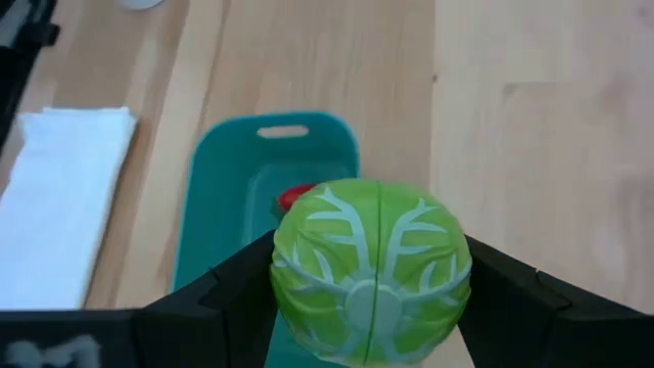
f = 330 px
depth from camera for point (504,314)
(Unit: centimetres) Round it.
Roughly 7 centimetres from the viewpoint.
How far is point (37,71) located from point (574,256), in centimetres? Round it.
approx 54 centimetres
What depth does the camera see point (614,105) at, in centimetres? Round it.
Around 22 centimetres.
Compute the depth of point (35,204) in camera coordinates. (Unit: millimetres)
Point (35,204) sits about 309 millimetres away.
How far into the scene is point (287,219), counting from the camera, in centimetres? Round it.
Looks like 9 centimetres.
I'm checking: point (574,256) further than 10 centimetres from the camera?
yes
